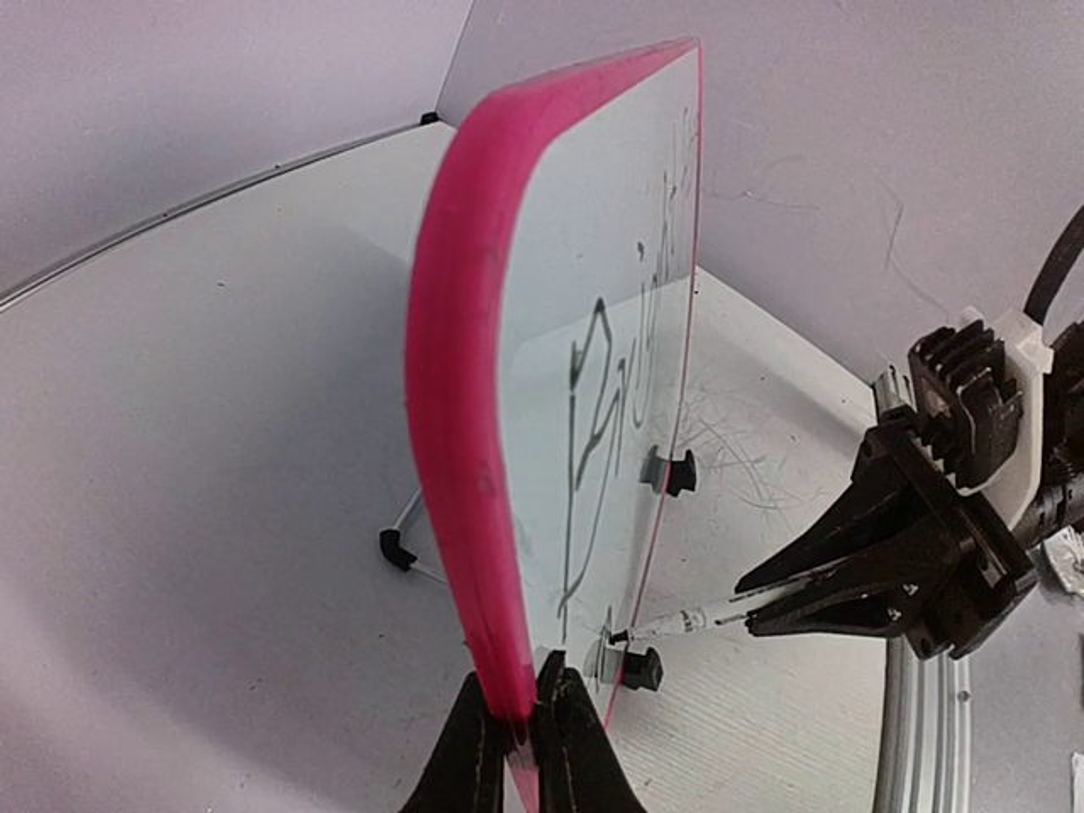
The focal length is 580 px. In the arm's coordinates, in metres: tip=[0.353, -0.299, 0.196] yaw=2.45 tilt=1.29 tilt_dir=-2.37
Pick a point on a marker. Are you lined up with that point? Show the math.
Marker: at (702, 617)
Where the gripper would land, going straight down: (389, 797)
Offset right in the picture ≈ 0.088 m
Offset up in the picture ≈ 0.053 m
Picture right, in the arm's axes = (cos(yaw), sin(yaw)) = (cos(2.45), sin(2.45)) = (-0.770, 0.638)
Picture up, in the arm's axes = (-sin(yaw), cos(yaw)) = (-0.638, -0.770)
Move = offset right × picture right + offset up × picture up = 0.088 × (-0.770, 0.638) + 0.053 × (-0.638, -0.770) = (-0.102, 0.015) m
Target = tip + move = (0.353, -0.299) + (-0.102, 0.015) = (0.251, -0.284) m
Distance to move = √((-0.102)² + 0.015²) = 0.103 m
Lined up (within 0.02 m)? 0.103 ≥ 0.02, so no
